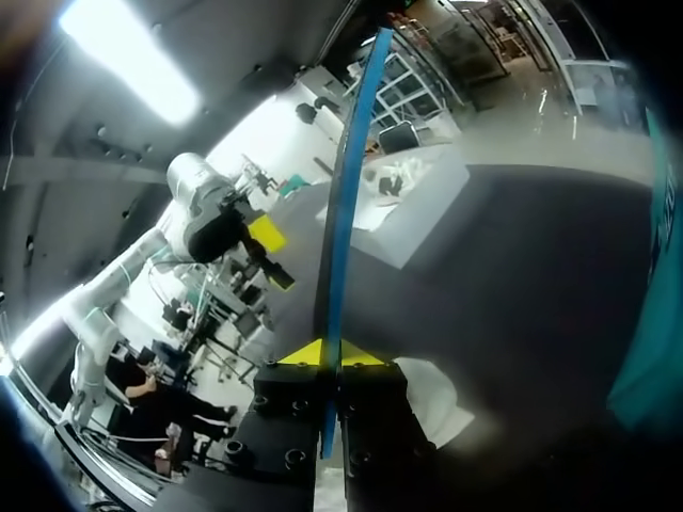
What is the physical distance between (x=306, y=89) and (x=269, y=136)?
1.398 metres

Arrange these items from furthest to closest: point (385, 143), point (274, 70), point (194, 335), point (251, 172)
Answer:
point (274, 70), point (194, 335), point (251, 172), point (385, 143)

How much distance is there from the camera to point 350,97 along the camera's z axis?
13.728ft

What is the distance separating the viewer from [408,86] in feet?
9.998

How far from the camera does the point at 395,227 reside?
39.4 centimetres

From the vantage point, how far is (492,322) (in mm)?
221

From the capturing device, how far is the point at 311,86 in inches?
154.87

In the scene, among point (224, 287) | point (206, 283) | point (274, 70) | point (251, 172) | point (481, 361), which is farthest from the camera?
point (274, 70)

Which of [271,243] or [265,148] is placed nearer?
[271,243]

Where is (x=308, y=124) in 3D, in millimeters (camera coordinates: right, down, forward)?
(-545, -2885, 4229)

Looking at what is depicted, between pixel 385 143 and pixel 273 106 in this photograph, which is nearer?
pixel 385 143

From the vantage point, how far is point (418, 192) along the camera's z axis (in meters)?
0.393

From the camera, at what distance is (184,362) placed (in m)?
3.365

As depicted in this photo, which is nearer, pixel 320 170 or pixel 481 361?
pixel 481 361

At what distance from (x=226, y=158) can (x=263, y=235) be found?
4.840 m

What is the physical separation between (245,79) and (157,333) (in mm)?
5896

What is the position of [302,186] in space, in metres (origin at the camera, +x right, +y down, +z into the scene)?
(-0.411, -0.935, 2.806)

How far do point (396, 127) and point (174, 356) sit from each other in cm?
482.3

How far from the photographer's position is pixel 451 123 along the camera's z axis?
234.8 centimetres

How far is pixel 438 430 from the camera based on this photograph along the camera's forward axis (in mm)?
151

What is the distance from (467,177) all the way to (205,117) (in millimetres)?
5067

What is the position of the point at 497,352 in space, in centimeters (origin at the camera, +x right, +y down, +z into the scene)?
(18.7, 10.8, 19.1)

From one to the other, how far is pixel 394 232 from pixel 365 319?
6.58 inches
